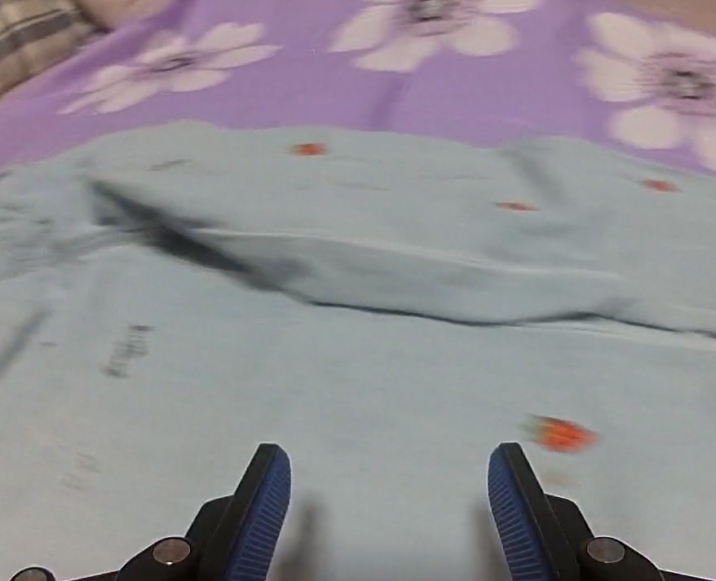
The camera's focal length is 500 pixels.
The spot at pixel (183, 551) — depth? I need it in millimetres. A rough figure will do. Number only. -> 71
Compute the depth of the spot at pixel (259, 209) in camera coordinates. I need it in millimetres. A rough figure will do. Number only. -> 207
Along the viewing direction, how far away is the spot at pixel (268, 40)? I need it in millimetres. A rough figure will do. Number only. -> 559
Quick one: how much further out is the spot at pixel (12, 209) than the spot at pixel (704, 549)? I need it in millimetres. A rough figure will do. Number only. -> 161
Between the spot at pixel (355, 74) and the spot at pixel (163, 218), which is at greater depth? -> spot at pixel (355, 74)
